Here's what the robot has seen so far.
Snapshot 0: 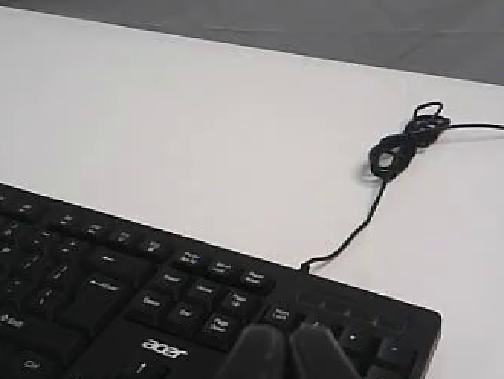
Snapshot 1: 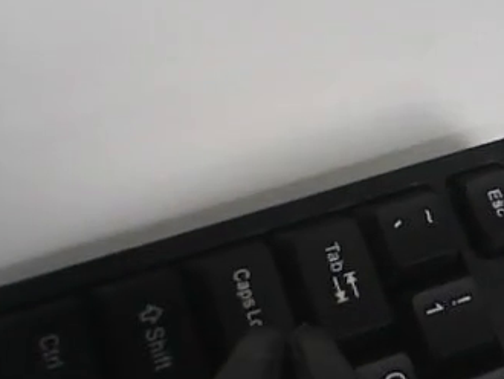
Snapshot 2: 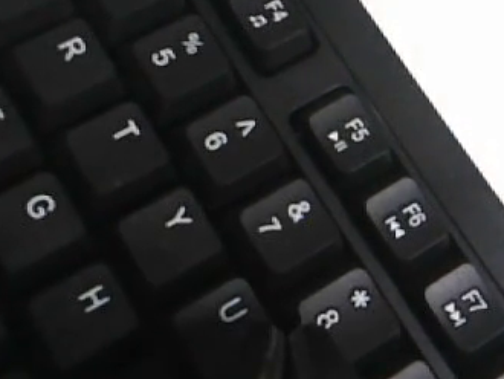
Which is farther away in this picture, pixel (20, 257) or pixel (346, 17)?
It would be pixel (346, 17).
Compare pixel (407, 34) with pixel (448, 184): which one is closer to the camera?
Pixel (448, 184), by the look of it.
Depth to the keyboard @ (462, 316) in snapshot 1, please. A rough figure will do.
Around 15 cm.
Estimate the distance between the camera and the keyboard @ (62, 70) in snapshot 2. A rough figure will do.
The camera is 14 cm from the keyboard @ (62, 70) in snapshot 2.
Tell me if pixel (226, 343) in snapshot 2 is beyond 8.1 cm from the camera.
Yes.
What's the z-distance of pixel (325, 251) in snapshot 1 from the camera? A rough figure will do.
Somewhere near 15 cm.
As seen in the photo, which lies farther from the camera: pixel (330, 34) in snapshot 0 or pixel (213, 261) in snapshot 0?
That would be pixel (330, 34) in snapshot 0.
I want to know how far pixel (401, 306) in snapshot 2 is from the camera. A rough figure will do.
13 cm, roughly.
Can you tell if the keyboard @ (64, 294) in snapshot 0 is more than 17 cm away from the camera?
Yes.
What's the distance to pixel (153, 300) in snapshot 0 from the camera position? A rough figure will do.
Approximately 38 cm.
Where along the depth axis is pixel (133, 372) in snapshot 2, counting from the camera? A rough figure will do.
Somewhere near 12 cm.
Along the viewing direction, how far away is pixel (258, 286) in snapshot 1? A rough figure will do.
Somewhere near 15 cm.
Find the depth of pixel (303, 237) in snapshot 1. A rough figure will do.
About 15 cm from the camera.
